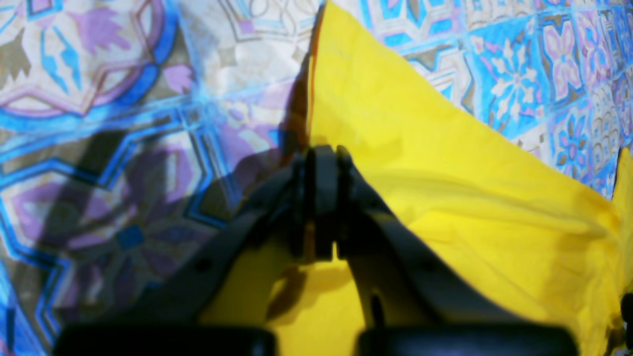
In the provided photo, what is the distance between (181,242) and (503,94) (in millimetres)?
235

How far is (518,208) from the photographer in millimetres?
209

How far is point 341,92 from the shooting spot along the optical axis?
0.137 m

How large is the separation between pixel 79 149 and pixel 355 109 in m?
0.118

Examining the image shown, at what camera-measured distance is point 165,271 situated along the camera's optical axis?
11.2 centimetres

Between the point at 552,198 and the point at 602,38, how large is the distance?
19.5 centimetres

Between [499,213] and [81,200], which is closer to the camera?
[81,200]

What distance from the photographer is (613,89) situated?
0.293 meters

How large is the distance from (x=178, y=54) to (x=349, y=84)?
0.079 m

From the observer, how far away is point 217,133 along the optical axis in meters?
0.119

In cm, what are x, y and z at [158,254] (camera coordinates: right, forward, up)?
(-6.8, 11.1, -3.1)

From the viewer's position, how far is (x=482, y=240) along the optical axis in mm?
201

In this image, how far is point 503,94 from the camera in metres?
0.203

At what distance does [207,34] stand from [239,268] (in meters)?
0.102

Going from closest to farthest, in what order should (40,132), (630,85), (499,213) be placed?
(40,132), (499,213), (630,85)

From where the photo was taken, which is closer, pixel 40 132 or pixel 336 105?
pixel 40 132

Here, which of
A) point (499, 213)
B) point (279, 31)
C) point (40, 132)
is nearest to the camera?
point (40, 132)

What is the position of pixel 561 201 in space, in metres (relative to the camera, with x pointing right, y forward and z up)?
(0.219, 0.243, -0.020)

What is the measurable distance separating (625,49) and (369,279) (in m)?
0.449

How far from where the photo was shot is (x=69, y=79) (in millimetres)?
97

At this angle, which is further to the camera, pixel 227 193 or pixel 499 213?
pixel 499 213

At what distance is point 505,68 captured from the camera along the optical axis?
0.203m

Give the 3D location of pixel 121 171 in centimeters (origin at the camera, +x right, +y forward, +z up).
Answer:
(-7.9, 10.5, 0.3)
